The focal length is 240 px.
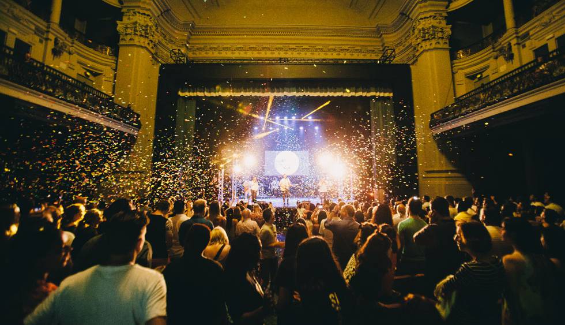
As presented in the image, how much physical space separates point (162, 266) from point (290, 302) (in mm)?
2263

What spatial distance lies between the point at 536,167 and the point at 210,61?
17.2m

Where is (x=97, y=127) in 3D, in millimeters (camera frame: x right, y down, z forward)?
(-7516, -1407, 9914)

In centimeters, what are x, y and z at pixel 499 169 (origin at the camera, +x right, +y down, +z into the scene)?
(1081, 34, 1214)

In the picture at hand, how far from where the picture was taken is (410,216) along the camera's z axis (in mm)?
3230

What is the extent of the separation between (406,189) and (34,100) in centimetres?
1506

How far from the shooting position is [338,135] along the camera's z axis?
16.1 metres

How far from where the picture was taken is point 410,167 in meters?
12.3

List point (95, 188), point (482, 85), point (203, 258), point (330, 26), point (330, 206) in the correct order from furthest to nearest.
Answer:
point (330, 26), point (95, 188), point (482, 85), point (330, 206), point (203, 258)

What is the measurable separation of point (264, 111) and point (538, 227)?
1485 cm

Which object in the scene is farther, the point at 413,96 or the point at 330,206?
the point at 413,96

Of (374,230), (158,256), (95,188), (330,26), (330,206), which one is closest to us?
(374,230)

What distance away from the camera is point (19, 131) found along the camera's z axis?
892 centimetres

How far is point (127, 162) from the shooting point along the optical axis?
11602 mm

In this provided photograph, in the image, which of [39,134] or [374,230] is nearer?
[374,230]

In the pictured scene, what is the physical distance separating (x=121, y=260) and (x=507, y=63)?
15930 millimetres

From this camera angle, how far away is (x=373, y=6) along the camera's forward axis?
15.0 metres

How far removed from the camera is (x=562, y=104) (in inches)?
282

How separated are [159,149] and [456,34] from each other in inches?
688

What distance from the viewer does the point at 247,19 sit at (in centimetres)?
1557

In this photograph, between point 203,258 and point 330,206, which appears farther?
point 330,206

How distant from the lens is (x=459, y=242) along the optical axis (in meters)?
2.03

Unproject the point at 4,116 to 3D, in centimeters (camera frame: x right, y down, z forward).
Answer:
(-879, -144, 772)
